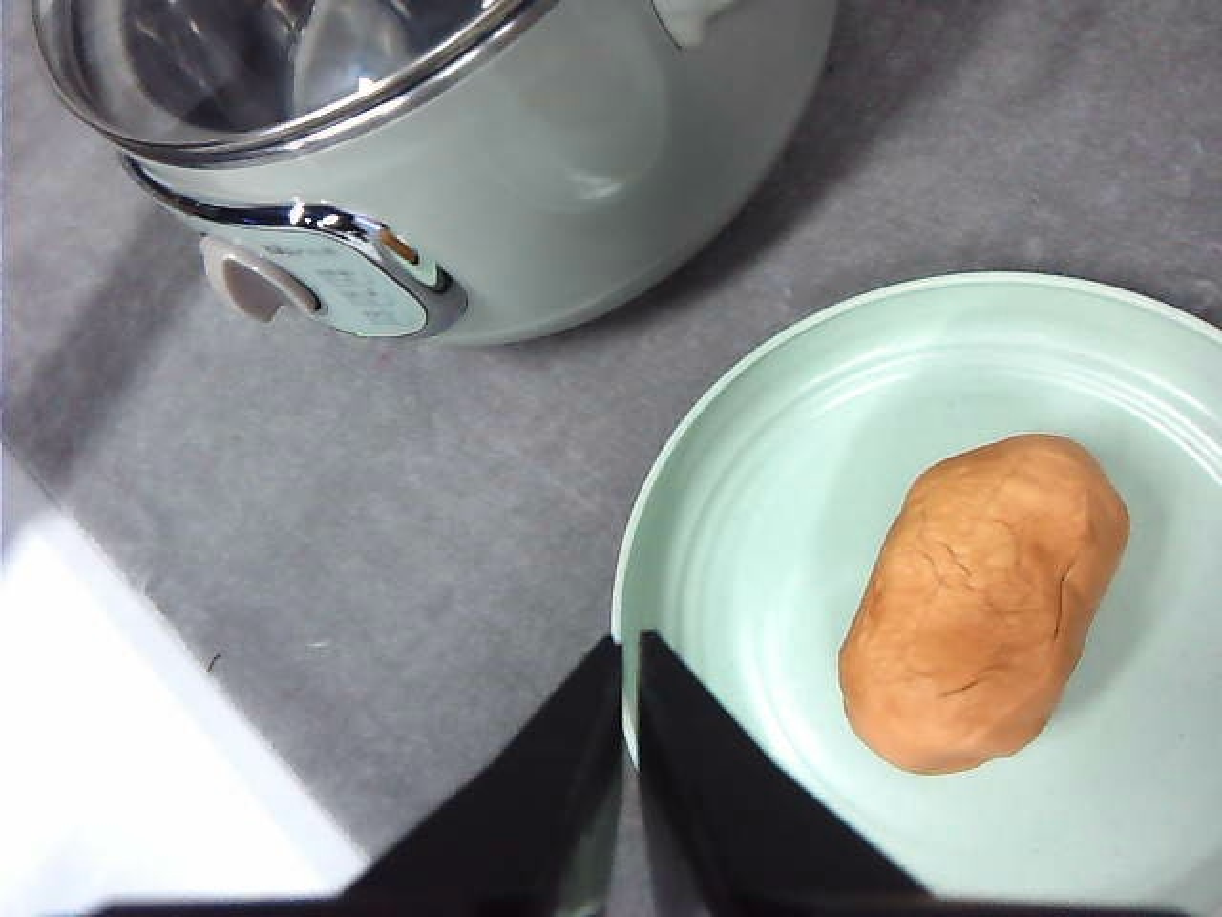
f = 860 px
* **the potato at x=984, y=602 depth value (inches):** 7.8
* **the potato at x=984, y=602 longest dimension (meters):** 0.088
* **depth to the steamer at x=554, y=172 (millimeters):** 237
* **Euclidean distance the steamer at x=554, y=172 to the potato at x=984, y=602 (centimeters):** 15.5
